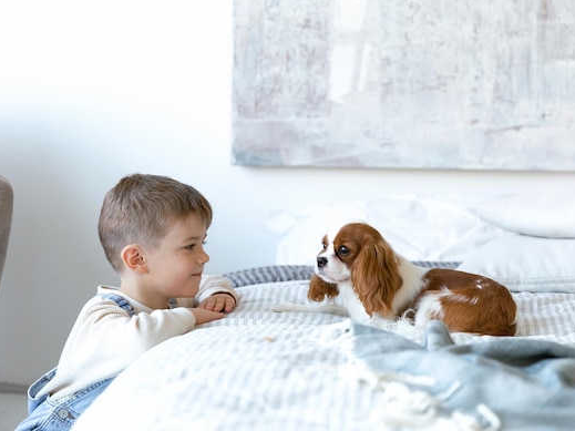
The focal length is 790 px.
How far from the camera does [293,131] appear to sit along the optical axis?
2647mm

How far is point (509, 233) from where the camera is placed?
2179mm

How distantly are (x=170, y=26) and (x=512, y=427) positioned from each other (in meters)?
2.23

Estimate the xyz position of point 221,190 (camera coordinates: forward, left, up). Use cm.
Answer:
(272, 23, 9)

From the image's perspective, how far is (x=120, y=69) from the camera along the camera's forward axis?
274 cm

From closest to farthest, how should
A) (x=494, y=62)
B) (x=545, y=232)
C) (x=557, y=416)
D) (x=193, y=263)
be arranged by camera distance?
(x=557, y=416) → (x=193, y=263) → (x=545, y=232) → (x=494, y=62)

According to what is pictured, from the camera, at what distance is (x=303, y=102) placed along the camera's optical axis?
8.65ft

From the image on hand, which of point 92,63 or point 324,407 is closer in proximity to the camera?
point 324,407

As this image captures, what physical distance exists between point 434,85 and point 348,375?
185 centimetres

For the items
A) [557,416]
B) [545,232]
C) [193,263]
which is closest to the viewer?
[557,416]

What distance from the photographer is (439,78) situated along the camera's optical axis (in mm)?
2572

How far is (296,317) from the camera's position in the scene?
60.0 inches

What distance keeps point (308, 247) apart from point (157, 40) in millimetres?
965

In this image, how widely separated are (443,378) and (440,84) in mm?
1882

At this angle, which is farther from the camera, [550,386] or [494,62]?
[494,62]

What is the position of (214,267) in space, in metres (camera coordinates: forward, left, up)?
(2.76, 0.25, -0.18)

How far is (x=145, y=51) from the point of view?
8.94 feet

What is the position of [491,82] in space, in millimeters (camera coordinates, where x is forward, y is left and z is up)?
(2546, -658, 429)

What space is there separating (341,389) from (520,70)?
1941mm

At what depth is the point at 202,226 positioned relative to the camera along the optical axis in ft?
5.12

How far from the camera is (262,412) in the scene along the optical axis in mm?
802

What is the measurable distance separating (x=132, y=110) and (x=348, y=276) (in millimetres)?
1483

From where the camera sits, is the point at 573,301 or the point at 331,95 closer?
the point at 573,301
